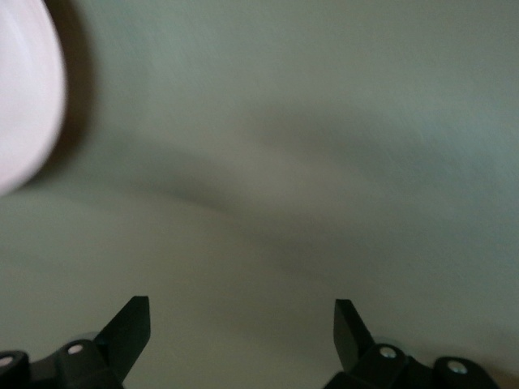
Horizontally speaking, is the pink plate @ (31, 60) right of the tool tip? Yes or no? no
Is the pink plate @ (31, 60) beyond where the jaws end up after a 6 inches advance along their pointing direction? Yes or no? no
